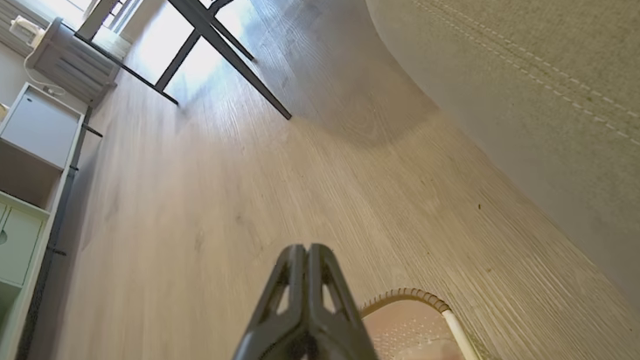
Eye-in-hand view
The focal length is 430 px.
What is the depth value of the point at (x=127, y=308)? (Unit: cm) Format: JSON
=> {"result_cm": 126}
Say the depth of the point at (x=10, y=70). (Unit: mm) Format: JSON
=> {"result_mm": 3087}
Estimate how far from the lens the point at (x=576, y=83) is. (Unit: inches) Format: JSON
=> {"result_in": 9}
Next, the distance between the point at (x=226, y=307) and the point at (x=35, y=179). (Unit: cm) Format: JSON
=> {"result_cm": 177}
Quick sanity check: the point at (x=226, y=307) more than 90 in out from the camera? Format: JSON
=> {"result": false}
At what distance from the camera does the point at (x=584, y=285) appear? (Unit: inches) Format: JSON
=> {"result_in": 18}
